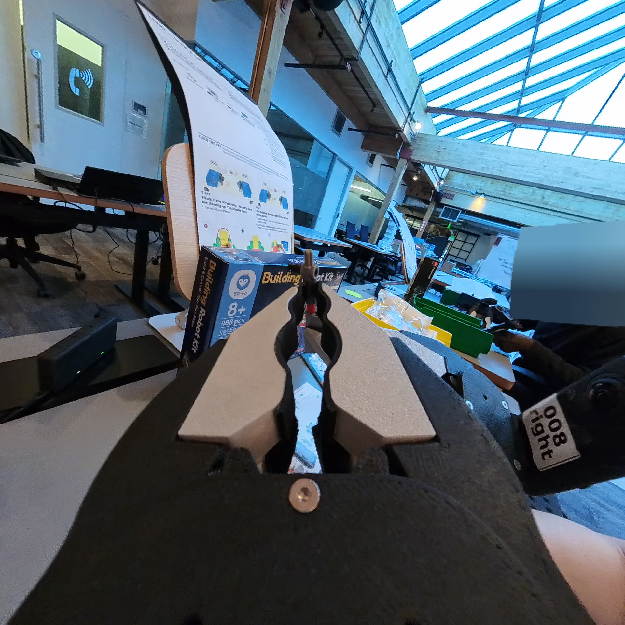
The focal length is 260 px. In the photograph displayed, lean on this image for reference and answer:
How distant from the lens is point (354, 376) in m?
0.08

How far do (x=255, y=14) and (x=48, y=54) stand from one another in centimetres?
260.0

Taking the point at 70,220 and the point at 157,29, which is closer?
the point at 157,29

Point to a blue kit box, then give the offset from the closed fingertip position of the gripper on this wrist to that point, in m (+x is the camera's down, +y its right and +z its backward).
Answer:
(236, 297), offset (-0.006, -0.104, -0.208)

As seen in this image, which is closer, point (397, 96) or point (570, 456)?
point (570, 456)

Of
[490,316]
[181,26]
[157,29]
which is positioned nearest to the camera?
[157,29]

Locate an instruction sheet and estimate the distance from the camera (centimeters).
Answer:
[236,162], 45.6 centimeters

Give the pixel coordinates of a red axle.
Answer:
[310, 307]

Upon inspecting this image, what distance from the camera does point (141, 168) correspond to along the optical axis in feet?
12.75

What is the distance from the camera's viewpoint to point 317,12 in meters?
3.52

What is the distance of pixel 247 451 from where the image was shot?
0.200 feet

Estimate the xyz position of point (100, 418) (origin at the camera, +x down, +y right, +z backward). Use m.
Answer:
(0.132, -0.264, -0.326)

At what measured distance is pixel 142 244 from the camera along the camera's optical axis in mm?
1801

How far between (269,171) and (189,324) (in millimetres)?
358

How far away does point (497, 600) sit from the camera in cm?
3.9

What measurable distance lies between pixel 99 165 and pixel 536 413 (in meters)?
4.88

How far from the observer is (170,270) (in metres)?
2.06

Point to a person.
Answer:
(541, 352)

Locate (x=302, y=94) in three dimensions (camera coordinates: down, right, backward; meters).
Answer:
(-4.008, -0.177, -4.830)

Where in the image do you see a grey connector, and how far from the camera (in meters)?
(309, 267), 0.134 meters

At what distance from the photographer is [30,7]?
254.4 centimetres

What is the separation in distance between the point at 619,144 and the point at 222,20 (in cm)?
696.3
